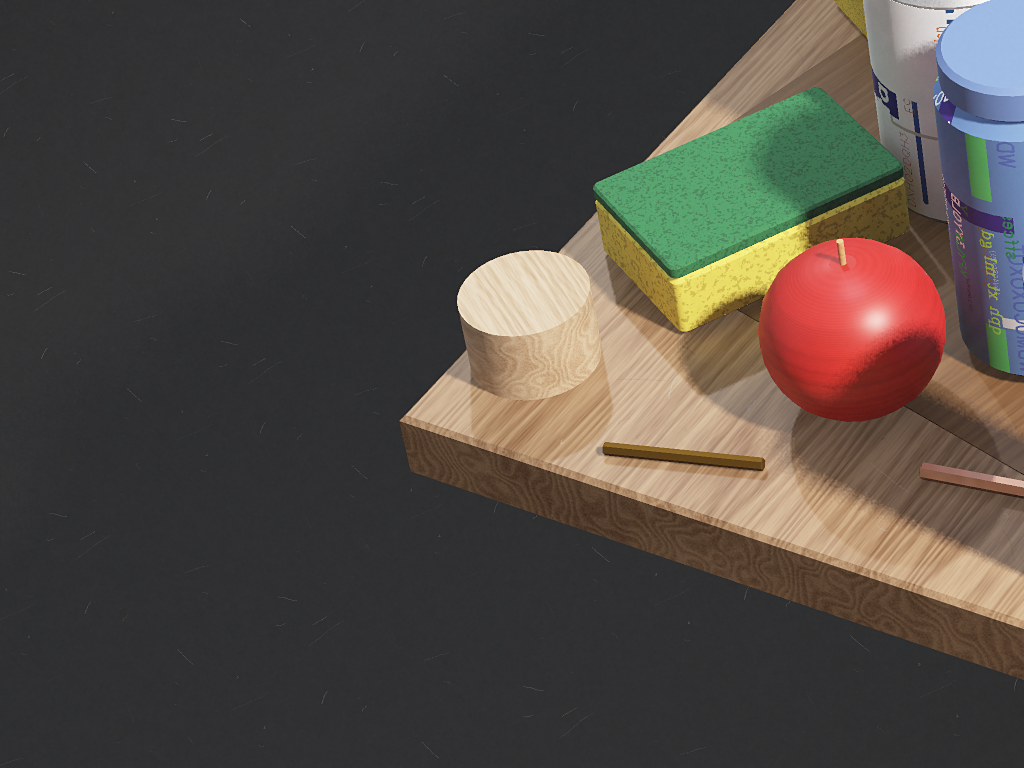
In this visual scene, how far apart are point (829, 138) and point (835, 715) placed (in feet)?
2.543

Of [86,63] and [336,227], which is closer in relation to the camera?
[336,227]

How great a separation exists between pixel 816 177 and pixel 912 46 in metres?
0.068

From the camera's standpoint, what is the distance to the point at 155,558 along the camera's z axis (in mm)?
2571

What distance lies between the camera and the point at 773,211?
1.632 meters

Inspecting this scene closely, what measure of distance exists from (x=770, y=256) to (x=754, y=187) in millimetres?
29

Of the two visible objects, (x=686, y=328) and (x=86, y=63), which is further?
(x=86, y=63)

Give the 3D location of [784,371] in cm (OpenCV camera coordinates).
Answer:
(9.8, -0.4, 155.9)

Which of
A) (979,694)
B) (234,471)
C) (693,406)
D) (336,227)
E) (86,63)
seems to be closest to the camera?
(693,406)

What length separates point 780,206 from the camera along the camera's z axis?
1.634 metres

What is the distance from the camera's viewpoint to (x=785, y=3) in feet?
9.517

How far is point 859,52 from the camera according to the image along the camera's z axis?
5.762 ft

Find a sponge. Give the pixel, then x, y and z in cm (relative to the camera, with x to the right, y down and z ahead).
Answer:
[748, 205], at (8.9, -6.7, 163.7)

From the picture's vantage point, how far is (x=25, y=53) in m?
2.995

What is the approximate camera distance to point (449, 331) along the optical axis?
269.1 centimetres

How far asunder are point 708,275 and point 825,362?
0.308 feet

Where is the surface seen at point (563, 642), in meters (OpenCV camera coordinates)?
(0.029, 0.147, 2.461)

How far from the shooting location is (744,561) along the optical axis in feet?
5.116
